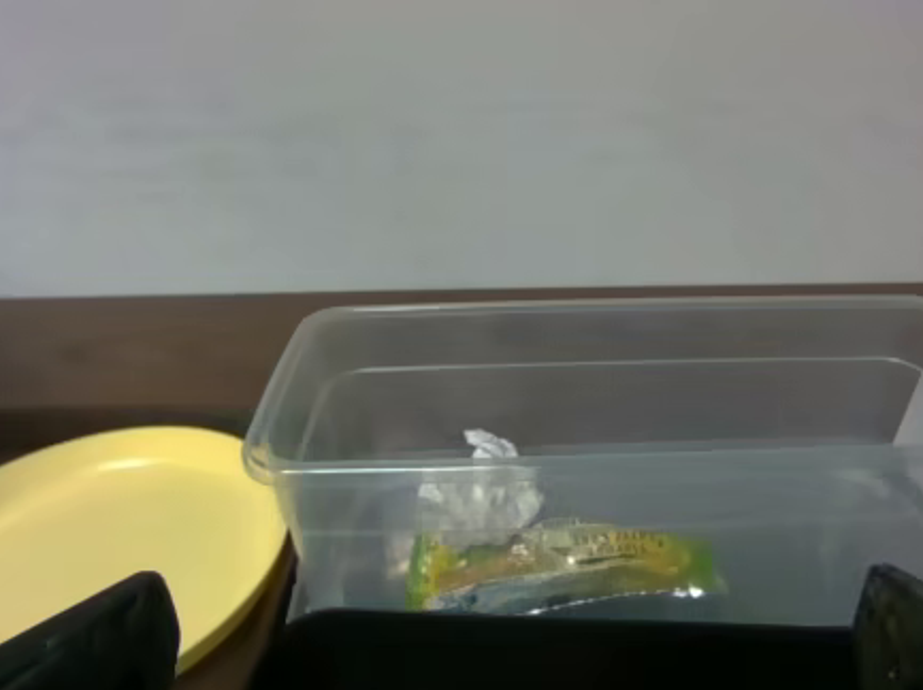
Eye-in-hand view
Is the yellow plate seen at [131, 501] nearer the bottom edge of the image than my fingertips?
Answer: no
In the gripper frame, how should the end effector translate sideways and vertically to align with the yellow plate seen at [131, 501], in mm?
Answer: left 200 mm; down 141 mm
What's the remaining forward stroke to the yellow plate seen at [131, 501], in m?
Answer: 0.24 m
